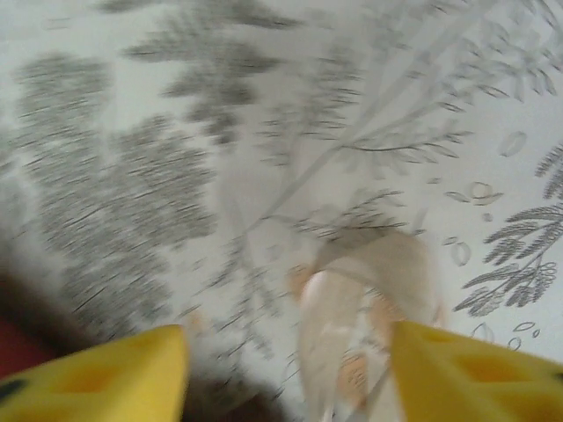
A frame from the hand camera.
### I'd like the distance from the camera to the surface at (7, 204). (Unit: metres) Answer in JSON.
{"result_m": 0.183}

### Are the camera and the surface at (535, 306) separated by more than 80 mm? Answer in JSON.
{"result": true}

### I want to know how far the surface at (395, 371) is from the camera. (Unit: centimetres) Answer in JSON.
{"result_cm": 9.1}

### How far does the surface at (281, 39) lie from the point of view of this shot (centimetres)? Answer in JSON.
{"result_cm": 11.1}

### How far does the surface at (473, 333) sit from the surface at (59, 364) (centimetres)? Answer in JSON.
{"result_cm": 13.4}

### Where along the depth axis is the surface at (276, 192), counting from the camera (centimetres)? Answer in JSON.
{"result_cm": 13.2}

